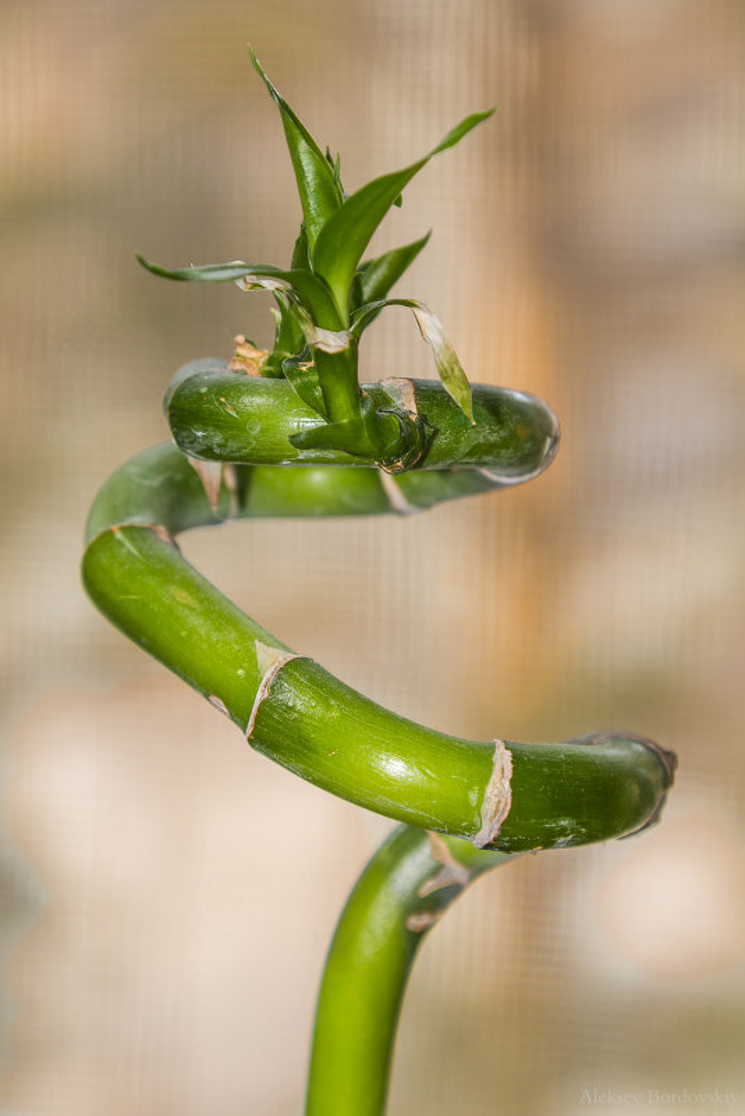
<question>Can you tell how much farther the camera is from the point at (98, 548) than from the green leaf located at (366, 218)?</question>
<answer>1.0 in</answer>
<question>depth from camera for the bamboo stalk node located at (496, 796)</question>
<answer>5.9 in</answer>
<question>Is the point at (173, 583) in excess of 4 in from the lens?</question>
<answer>yes</answer>
